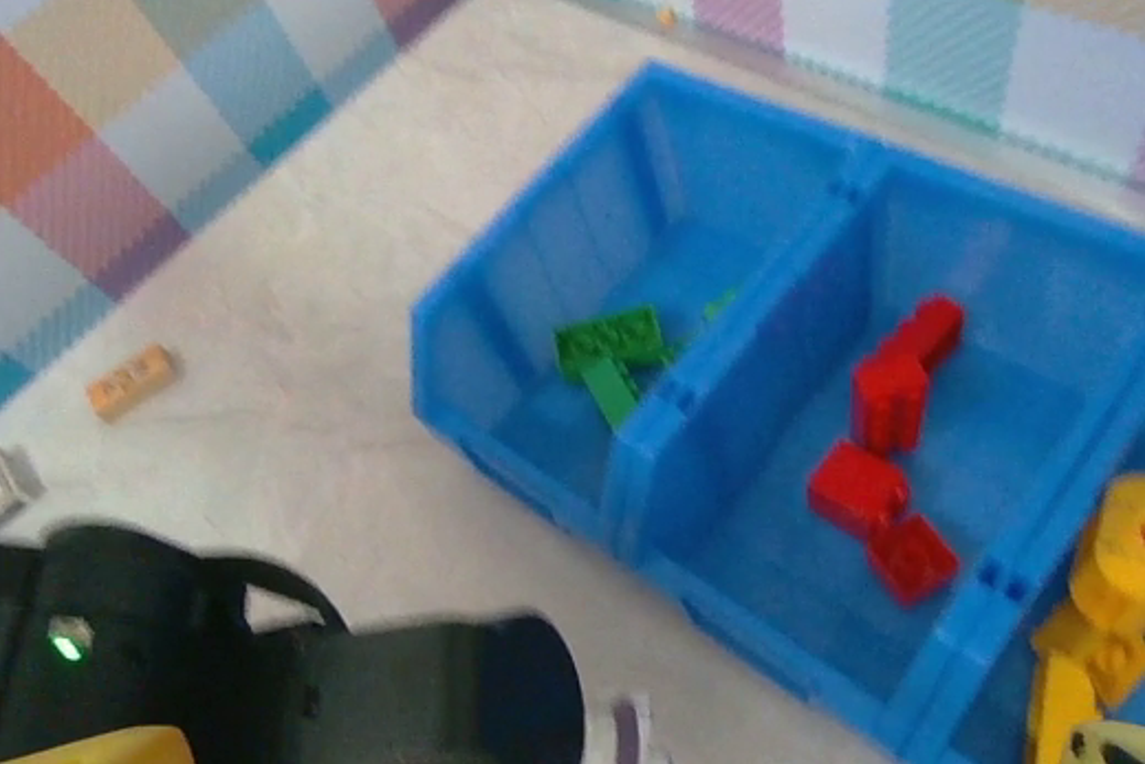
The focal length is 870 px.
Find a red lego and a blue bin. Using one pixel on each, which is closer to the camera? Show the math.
Red lego: pixel (912, 558), depth ≈ 41.7 cm
Blue bin: pixel (688, 190), depth ≈ 55.0 cm
Compare the depths: 41.7 < 55.0
Answer: red lego
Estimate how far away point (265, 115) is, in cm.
76.0
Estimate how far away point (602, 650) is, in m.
0.455
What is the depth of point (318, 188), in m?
0.688
